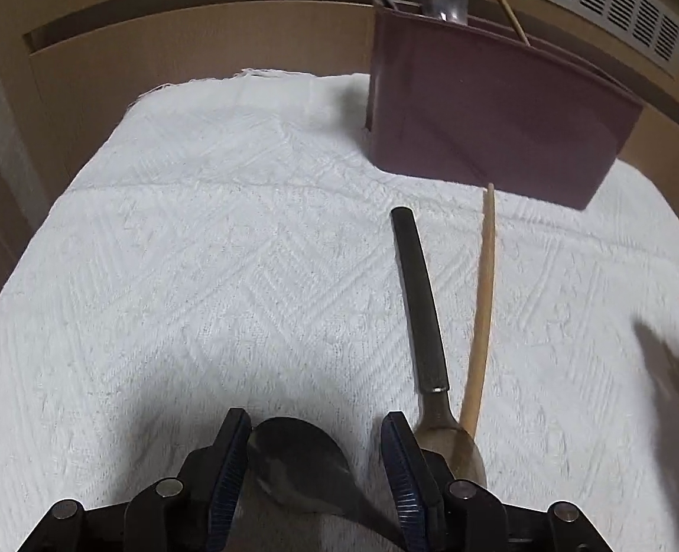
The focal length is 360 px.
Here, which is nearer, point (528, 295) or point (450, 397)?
point (450, 397)

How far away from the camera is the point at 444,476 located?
0.080m

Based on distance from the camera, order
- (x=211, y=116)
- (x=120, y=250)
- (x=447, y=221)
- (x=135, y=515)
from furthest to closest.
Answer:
(x=211, y=116)
(x=447, y=221)
(x=120, y=250)
(x=135, y=515)

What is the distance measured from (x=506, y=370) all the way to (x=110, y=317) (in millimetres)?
177

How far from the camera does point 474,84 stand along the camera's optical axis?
0.572 ft

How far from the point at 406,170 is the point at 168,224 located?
14.7 centimetres

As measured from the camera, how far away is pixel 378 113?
20.5 cm

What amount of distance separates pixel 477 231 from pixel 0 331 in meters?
0.268

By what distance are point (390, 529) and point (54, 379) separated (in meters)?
0.148

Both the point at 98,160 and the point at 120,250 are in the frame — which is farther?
the point at 98,160

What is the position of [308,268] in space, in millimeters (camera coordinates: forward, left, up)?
(167, 14, 4)

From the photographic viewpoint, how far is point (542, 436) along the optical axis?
4.84 inches

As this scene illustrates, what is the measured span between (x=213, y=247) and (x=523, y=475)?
17.2 centimetres

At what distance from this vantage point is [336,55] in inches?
11.82

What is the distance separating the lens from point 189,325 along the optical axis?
14.1 centimetres

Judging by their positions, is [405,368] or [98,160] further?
[98,160]

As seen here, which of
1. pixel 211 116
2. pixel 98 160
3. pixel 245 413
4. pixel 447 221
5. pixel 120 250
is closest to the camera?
pixel 245 413

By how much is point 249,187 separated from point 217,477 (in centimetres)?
16.4

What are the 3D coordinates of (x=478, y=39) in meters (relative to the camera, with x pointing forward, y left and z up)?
(0.152, -0.075, 0.127)

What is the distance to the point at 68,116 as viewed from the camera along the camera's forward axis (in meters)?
0.318

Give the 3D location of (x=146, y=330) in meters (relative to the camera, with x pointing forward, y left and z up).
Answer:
(0.137, 0.081, -0.021)

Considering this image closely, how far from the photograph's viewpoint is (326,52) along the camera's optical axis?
0.299 m

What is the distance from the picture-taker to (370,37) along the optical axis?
28.6cm
